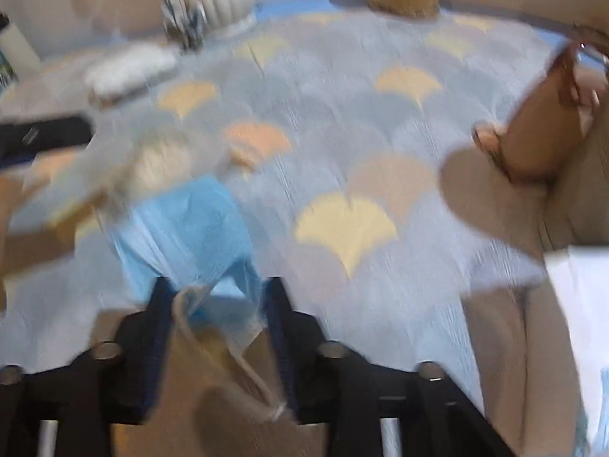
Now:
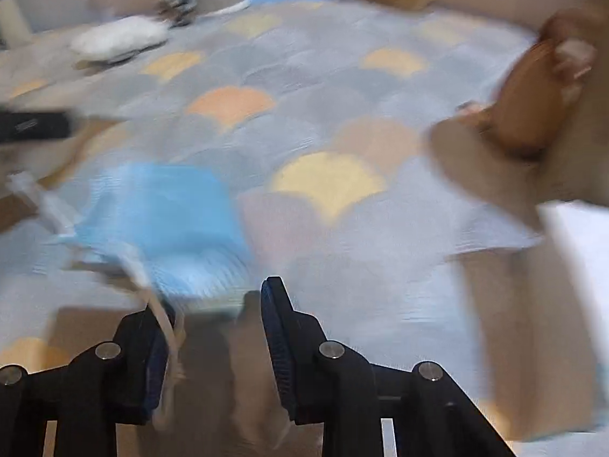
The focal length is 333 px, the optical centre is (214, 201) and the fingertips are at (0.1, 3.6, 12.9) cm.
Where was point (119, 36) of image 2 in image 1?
[129, 70]
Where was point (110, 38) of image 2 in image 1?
[120, 73]
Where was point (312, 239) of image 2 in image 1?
[332, 287]
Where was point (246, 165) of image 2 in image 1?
[269, 213]
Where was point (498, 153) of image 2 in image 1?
[511, 179]
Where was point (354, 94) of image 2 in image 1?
[368, 126]
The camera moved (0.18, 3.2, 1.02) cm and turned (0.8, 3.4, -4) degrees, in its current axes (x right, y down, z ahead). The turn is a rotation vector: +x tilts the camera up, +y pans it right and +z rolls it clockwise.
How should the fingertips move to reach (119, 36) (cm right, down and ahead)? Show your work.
In image 1: (129, 70)
Lens distortion: too large to triangulate
Depth ≈ 28.5 cm
Right of the camera ≈ -9.2 cm
Down from the camera ≈ -16.0 cm
Offset = (right, down, depth) − fingertips = (-9.2, -16.0, 28.5) − (0.1, 3.6, 12.9) = (-9.3, -19.6, 15.6) cm
If I closed now, would that point be between the fingertips? no
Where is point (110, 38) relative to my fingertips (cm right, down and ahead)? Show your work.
In image 1: (120, 73)
Lens distortion: too large to triangulate
Depth ≈ 28.2 cm
Right of the camera ≈ -10.1 cm
Down from the camera ≈ -15.7 cm
Offset = (right, down, depth) − fingertips = (-10.1, -15.7, 28.2) − (0.1, 3.6, 12.9) = (-10.2, -19.3, 15.3) cm
If I closed now, would that point be between the fingertips? no
